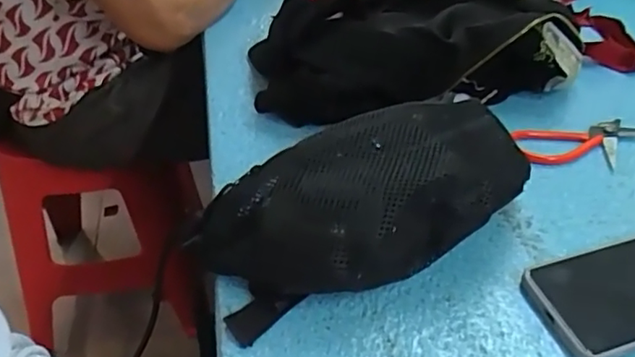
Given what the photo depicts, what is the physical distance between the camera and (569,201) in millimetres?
485

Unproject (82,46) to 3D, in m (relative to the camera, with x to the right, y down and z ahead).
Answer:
(-0.313, -0.176, 0.756)

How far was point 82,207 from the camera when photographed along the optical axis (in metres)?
1.411

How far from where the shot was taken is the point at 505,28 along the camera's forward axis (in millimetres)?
537

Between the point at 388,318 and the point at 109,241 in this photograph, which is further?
the point at 109,241

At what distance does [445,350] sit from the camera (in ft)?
1.270

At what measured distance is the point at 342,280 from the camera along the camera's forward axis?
0.373 meters

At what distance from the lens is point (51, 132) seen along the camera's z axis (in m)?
0.836

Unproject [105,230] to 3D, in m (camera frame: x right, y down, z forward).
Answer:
(-0.526, 0.128, 1.451)

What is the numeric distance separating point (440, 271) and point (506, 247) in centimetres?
6.1

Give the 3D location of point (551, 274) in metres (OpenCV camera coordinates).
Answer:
(0.168, 0.069, 0.416)

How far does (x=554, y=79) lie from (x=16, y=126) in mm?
744

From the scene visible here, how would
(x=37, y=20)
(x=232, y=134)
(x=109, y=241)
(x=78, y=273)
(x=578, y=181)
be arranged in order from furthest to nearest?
(x=109, y=241), (x=78, y=273), (x=37, y=20), (x=232, y=134), (x=578, y=181)

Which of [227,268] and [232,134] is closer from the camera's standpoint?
[227,268]

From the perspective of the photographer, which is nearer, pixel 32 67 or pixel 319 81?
pixel 319 81

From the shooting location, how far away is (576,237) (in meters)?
0.460

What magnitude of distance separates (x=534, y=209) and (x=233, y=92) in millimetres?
325

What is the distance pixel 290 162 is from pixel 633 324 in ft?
0.822

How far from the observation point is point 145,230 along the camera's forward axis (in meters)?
1.000

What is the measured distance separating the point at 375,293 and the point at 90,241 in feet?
3.775

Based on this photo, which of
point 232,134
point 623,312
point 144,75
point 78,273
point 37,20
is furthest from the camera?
point 78,273

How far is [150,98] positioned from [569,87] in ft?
1.741

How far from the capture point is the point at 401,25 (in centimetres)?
57.4
